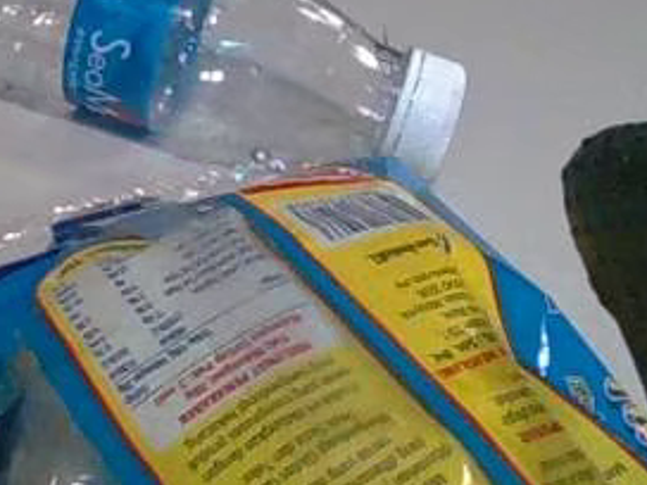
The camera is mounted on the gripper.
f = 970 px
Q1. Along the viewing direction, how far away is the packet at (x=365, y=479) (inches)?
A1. Close to 5.1 in.

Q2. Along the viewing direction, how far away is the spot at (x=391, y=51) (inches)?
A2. Close to 9.0 in.

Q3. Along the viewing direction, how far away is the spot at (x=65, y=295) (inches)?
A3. Close to 6.0 in.

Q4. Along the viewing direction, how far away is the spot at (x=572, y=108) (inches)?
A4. Close to 12.3 in.

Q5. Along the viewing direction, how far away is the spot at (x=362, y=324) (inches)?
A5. Close to 5.8 in.

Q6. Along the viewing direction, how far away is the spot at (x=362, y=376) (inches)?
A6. Close to 5.5 in.

